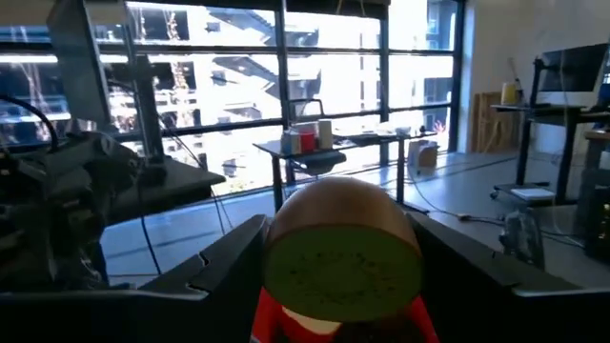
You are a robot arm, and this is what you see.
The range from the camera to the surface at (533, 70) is 268 cm.
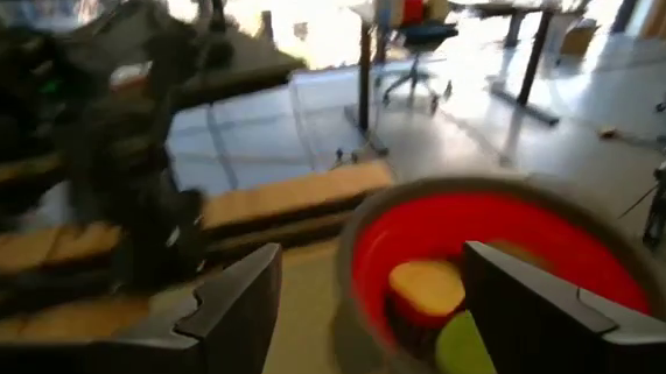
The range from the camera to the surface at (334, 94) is 326 cm.
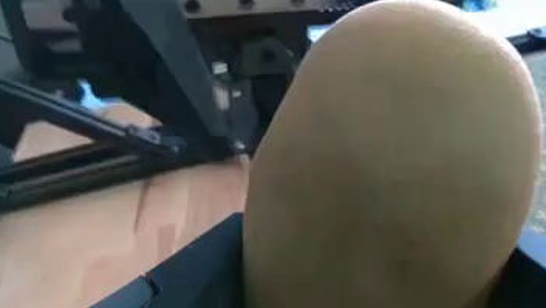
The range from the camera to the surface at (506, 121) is 7 cm.
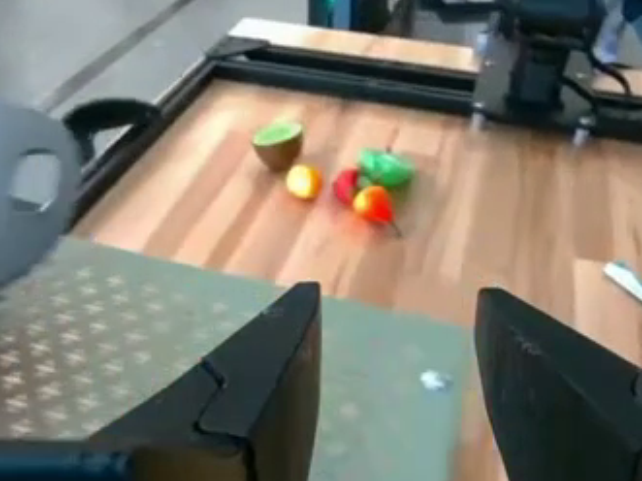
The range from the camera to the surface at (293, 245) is 52 cm.
